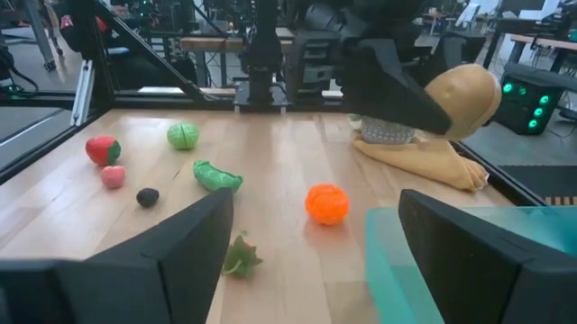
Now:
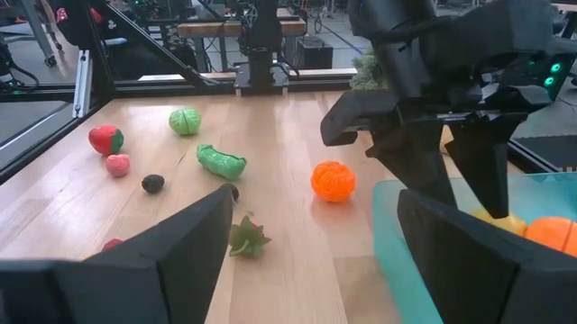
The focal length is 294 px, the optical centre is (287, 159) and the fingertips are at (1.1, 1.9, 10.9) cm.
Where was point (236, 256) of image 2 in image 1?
[227, 276]
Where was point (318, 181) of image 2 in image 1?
[312, 203]
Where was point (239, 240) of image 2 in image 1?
[231, 260]
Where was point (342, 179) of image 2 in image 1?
[335, 202]
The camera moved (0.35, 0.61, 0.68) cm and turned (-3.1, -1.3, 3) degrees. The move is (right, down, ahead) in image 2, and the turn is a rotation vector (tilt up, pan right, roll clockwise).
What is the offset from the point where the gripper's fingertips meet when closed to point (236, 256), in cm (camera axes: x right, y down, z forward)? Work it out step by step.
In image 1: (227, 276)
Lens distortion: small
Corrected for the turn = (227, 276) rotated by (3.1, 1.3, -3) degrees = (241, 260)
Shift in x = 241 - 236 = 5 px, too small to triangulate
Estimated depth ≈ 28.3 cm
Right of the camera ≈ -5.0 cm
Down from the camera ≈ 9.5 cm
Offset = (right, down, depth) - fingertips = (-5.0, 9.5, 28.3) - (1.1, 1.9, 10.9) = (-6.1, 7.6, 17.4) cm
Between the fingers? no
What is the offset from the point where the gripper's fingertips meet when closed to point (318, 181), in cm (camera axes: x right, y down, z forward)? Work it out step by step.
In image 1: (312, 203)
Lens distortion: small
Corrected for the turn = (312, 203) rotated by (3.1, 1.3, -3) degrees = (320, 185)
Shift in y = 185 - 181 = 4 px, too small to triangulate
Estimated depth ≈ 34.0 cm
Right of the camera = (x - centre x) · depth / focal length = (318 - 287) · 34.0 / 294 = 3.6 cm
Down from the camera = (y - centre y) · depth / focal length = (181 - 159) · 34.0 / 294 = 2.5 cm
Offset = (right, down, depth) - fingertips = (3.6, 2.5, 34.0) - (1.1, 1.9, 10.9) = (2.5, 0.6, 23.1) cm
Between the fingers? no
